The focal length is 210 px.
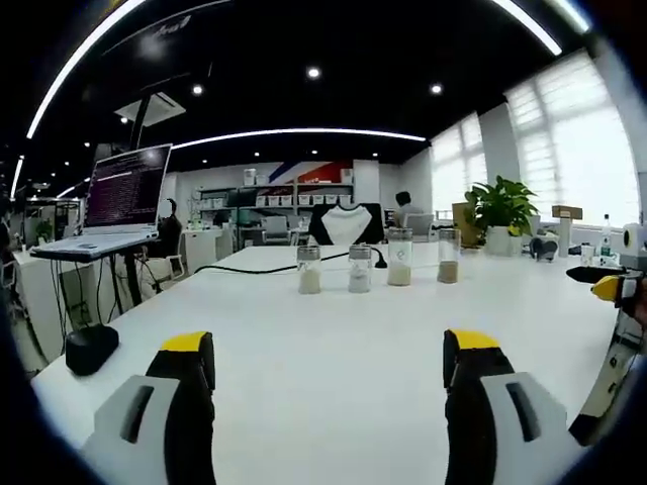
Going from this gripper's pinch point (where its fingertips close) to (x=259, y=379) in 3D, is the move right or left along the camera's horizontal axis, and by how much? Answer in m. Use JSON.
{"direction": "left", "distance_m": 0.062}

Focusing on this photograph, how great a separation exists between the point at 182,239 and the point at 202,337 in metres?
3.630

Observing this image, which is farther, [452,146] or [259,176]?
[259,176]

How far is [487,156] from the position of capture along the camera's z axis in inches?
88.21

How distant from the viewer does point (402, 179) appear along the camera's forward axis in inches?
208.00

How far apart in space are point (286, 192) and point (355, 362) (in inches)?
207.52

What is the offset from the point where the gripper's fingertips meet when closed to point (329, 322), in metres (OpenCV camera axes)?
(0.001, 0.064, 0.157)

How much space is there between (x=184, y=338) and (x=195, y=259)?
141.24 inches

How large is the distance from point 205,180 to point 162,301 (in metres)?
5.866

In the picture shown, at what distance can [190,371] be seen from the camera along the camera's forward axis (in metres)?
0.058

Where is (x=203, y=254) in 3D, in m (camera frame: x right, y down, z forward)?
(-2.072, 0.216, 3.032)

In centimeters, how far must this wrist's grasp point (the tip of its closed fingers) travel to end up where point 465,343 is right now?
8.1

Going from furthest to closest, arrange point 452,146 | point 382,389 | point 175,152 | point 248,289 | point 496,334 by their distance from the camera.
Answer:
point 175,152
point 452,146
point 248,289
point 496,334
point 382,389

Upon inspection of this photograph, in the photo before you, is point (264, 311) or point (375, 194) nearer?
point (264, 311)

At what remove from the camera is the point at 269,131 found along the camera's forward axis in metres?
3.490

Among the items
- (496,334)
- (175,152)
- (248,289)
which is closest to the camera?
(496,334)

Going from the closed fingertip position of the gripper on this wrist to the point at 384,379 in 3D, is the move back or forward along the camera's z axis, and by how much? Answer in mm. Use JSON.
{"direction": "forward", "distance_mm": 34}

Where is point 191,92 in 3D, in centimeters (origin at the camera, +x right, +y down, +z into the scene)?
(-198.7, -212.4, 198.1)

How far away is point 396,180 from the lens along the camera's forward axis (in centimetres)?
526.1

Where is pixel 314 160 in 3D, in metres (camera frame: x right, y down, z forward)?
(-0.406, -2.110, 5.268)

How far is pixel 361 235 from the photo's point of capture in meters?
1.274

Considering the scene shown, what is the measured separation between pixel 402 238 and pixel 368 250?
0.084 m

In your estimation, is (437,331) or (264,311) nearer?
(437,331)

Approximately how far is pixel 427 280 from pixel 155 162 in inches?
30.10

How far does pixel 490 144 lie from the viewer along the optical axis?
2.122 meters

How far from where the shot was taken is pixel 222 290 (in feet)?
1.303

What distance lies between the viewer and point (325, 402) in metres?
0.133
